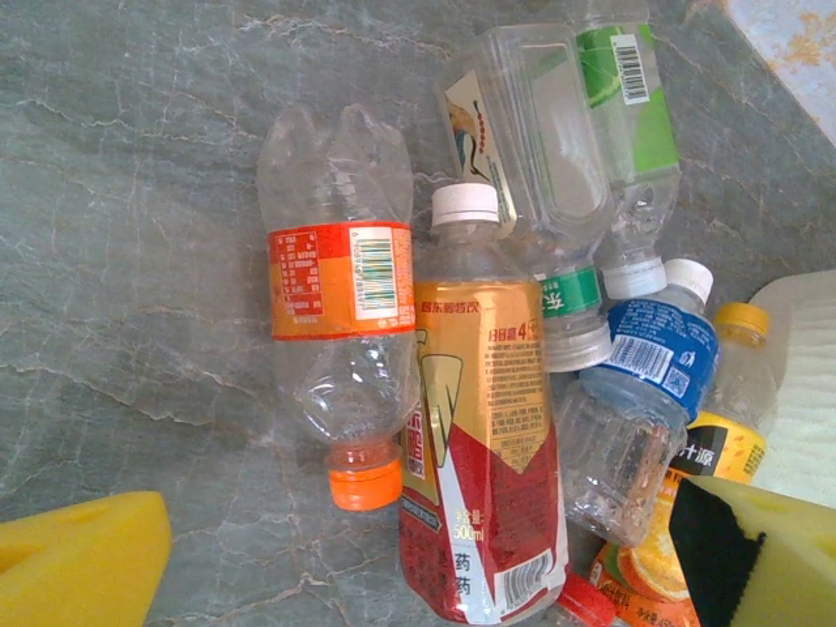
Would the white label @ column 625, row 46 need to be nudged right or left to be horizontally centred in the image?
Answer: left
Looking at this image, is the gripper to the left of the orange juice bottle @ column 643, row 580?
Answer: yep
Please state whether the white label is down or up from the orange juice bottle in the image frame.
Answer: up
